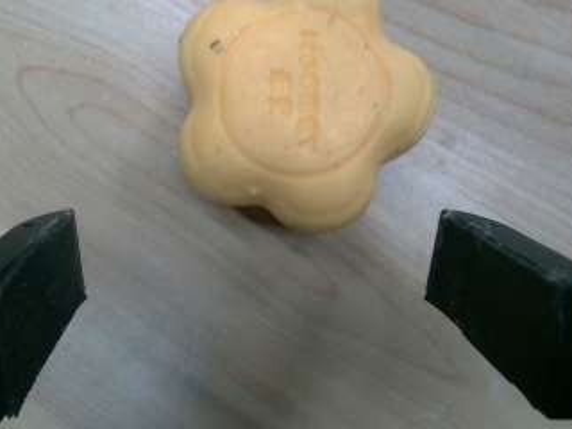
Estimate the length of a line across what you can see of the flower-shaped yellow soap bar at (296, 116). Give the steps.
True span ≈ 6.0 cm
Edges: (188, 116), (431, 116)
Span in the image = 431 - 188 = 243 px
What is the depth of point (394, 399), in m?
0.12
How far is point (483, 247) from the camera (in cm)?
7.4
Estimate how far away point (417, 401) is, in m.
0.12
